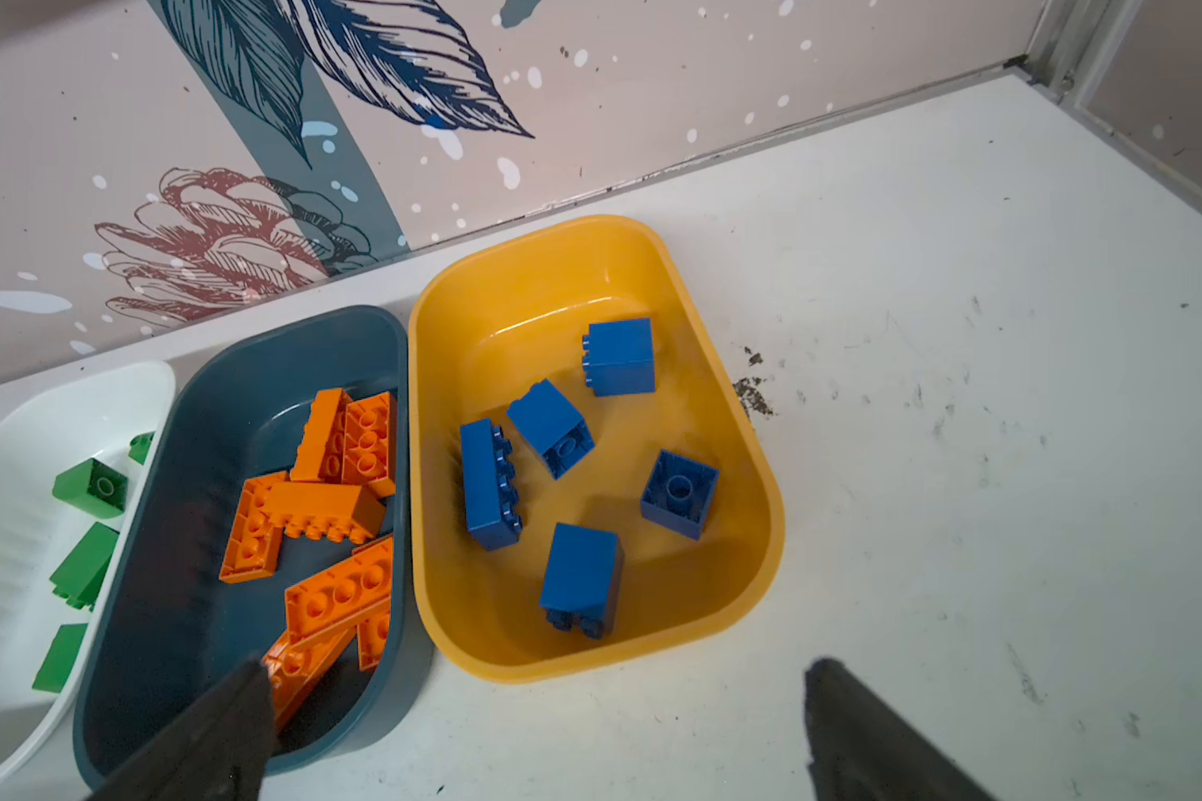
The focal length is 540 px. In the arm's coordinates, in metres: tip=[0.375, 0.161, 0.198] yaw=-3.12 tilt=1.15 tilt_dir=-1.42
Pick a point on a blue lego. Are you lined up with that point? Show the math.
Blue lego: at (580, 584)
Spot straight below the gripper: (652, 765)
Error right in the image: about -0.021 m
Error up in the image: about 0.065 m
Image right, in the arm's axes = (cos(yaw), sin(yaw)) = (cos(-3.12), sin(-3.12)) = (-1.000, -0.022)
Image up, in the arm's axes = (-sin(yaw), cos(yaw)) = (0.022, -1.000)
Move = error right * image right + error up * image up = -0.021 * (-1.000, -0.022) + 0.065 * (0.022, -1.000) = (0.022, -0.065) m
Target = tip + move = (0.375, 0.161) + (0.022, -0.065) = (0.397, 0.096) m
Distance to move = sqrt(0.022^2 + (-0.065)^2) = 0.069 m
Lined up (within 0.02 m)? 0.069 >= 0.02, so no
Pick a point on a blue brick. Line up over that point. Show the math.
Blue brick: at (681, 485)
Spot straight below the gripper: (652, 765)
Error right in the image: about 0.033 m
Error up in the image: about 0.113 m
Image right, in the arm's axes = (cos(yaw), sin(yaw)) = (cos(-3.12), sin(-3.12)) = (-1.000, -0.022)
Image up, in the arm's axes = (-sin(yaw), cos(yaw)) = (0.022, -1.000)
Move = error right * image right + error up * image up = 0.033 * (-1.000, -0.022) + 0.113 * (0.022, -1.000) = (-0.031, -0.114) m
Target = tip + move = (0.375, 0.161) + (-0.031, -0.114) = (0.344, 0.047) m
Distance to move = sqrt((-0.031)^2 + (-0.114)^2) = 0.118 m
Already lined up (within 0.02 m)? 0.118 >= 0.02, so no
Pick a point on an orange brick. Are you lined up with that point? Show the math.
Orange brick: at (374, 412)
Spot straight below the gripper: (652, 765)
Error right in the image: about -0.155 m
Error up in the image: about 0.187 m
Image right, in the arm's axes = (cos(yaw), sin(yaw)) = (cos(-3.12), sin(-3.12)) = (-1.000, -0.022)
Image up, in the arm's axes = (-sin(yaw), cos(yaw)) = (0.022, -1.000)
Move = error right * image right + error up * image up = -0.155 * (-1.000, -0.022) + 0.187 * (0.022, -1.000) = (0.159, -0.184) m
Target = tip + move = (0.375, 0.161) + (0.159, -0.184) = (0.534, -0.023) m
Distance to move = sqrt(0.159^2 + (-0.184)^2) = 0.243 m
Lined up (within 0.02 m)? 0.243 >= 0.02, so no
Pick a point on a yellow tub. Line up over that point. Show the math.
Yellow tub: at (502, 319)
Spot straight below the gripper: (652, 765)
Error right in the image: about -0.070 m
Error up in the image: about 0.251 m
Image right, in the arm's axes = (cos(yaw), sin(yaw)) = (cos(-3.12), sin(-3.12)) = (-1.000, -0.022)
Image up, in the arm's axes = (-sin(yaw), cos(yaw)) = (0.022, -1.000)
Move = error right * image right + error up * image up = -0.070 * (-1.000, -0.022) + 0.251 * (0.022, -1.000) = (0.076, -0.249) m
Target = tip + move = (0.375, 0.161) + (0.076, -0.249) = (0.451, -0.088) m
Distance to move = sqrt(0.076^2 + (-0.249)^2) = 0.260 m
Already lined up (within 0.02 m)? 0.260 >= 0.02, so no
